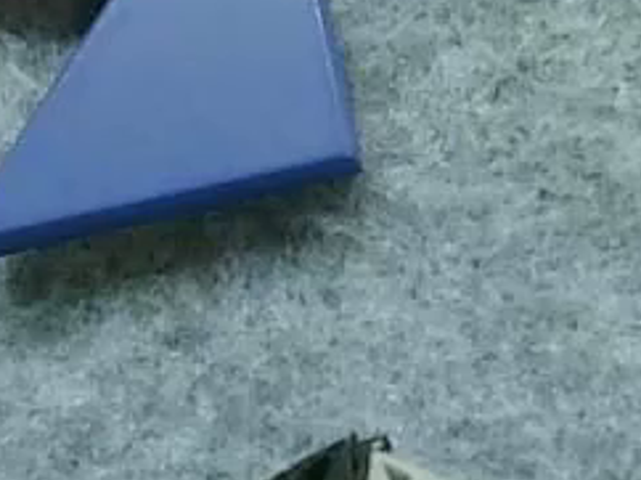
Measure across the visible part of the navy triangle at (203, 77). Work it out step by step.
Physical size ≈ 3.4 cm
Edge pixels: (101, 9), (347, 174)
Size in the image = sqrt((347 - 101)^2 + (174 - 9)^2) = 296 px
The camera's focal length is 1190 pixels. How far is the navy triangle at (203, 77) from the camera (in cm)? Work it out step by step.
Distance = focal length * physical size / size in the image = 1190 * 3.4 / 296 = 13.7 cm
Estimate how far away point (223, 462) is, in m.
0.139
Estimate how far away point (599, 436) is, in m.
0.135
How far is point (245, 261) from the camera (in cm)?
14.1
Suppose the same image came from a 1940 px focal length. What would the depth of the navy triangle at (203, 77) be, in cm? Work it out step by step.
Distance = focal length * physical size / size in the image = 1940 * 3.4 / 296 = 22.3 cm
